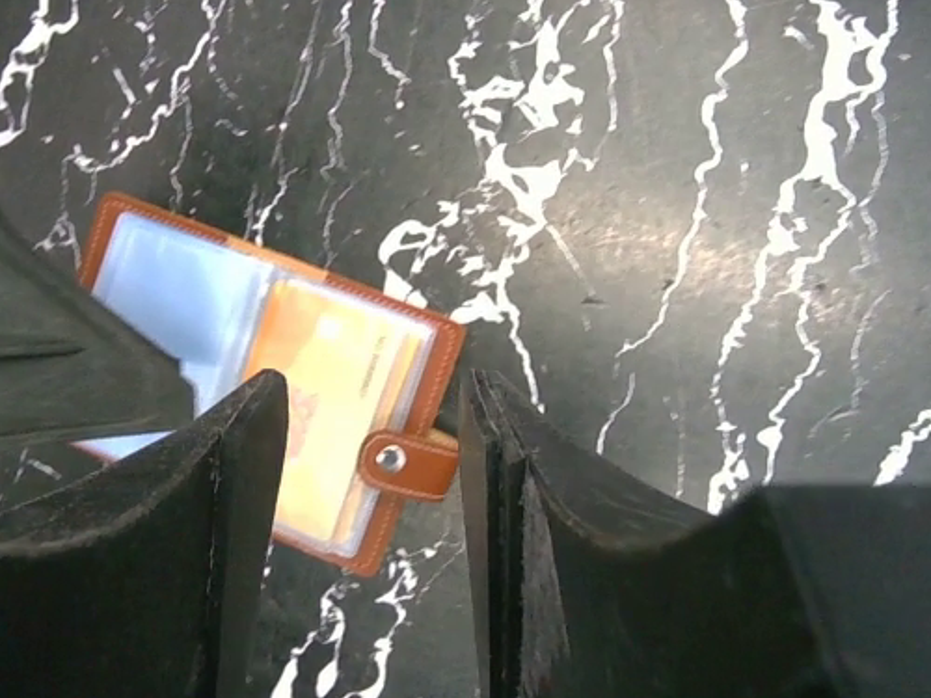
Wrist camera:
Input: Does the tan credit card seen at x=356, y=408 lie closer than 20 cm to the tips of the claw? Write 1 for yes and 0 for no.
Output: 1
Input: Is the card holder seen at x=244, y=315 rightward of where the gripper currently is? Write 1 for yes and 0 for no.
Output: 0
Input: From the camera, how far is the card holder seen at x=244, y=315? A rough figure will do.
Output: Roughly 28 cm
